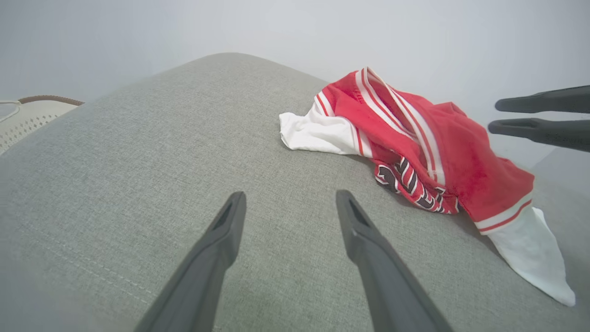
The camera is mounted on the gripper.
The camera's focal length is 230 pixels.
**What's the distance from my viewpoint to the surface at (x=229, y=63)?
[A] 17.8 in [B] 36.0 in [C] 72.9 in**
A

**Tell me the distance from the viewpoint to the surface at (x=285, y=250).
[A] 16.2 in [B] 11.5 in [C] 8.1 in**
C

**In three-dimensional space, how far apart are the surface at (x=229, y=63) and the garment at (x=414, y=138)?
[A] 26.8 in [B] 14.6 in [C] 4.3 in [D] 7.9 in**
B

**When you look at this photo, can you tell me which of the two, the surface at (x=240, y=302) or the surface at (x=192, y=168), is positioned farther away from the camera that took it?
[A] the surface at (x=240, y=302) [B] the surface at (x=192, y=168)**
B

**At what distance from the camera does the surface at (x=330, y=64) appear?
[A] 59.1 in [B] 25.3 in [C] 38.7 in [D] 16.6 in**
B

